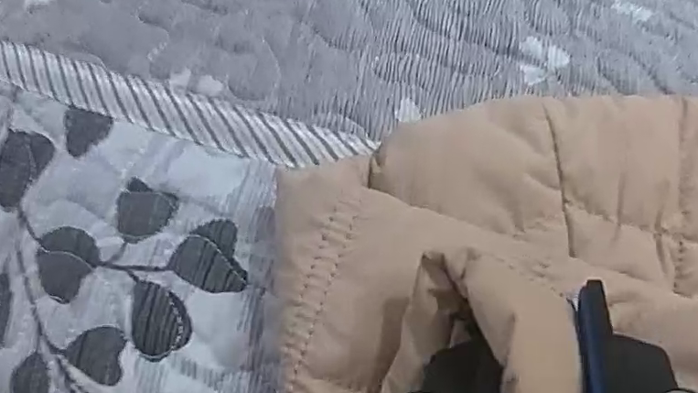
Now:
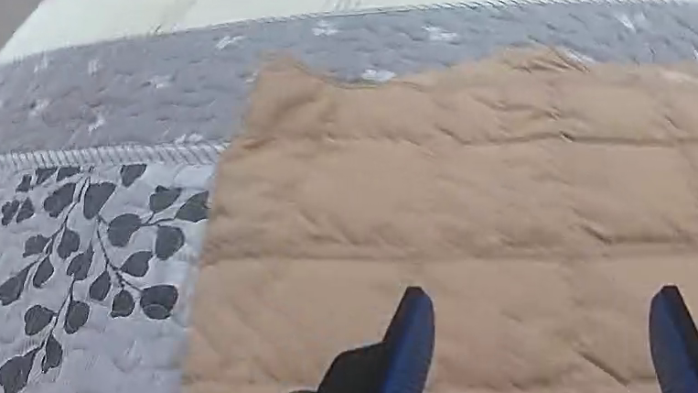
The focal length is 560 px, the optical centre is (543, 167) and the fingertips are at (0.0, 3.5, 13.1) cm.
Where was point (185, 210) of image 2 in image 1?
[188, 256]
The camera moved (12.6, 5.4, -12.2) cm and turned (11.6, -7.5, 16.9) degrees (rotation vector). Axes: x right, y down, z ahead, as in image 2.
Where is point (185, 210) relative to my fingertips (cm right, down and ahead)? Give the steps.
Same point in image 1: (188, 256)
Lens distortion: noticeable, but triangulation still works here
Without the rotation = (188, 256) rotated by (-11.6, 7.5, -16.9) degrees = (319, 457)
Parallax in y = 457 - 210 = 247 px
Pixels from centre = 457 - 167 = 290 px
Depth = (focal length × move down - pixels from centre × move ahead) / parallax = (560 × 5.4 - 290 × (-12.2)) / 247 = (3024 - (-3538)) / 247 = 6562 / 247 = 26.6 cm
Right of the camera ≈ -20.1 cm
Down from the camera ≈ 2.4 cm
From the fingertips = (right, down, depth) - fingertips = (-20.1, 2.4, 26.6) - (0.0, 3.5, 13.1) = (-20.1, -1.1, 13.5) cm
Would closing now pinch that exact spot? no
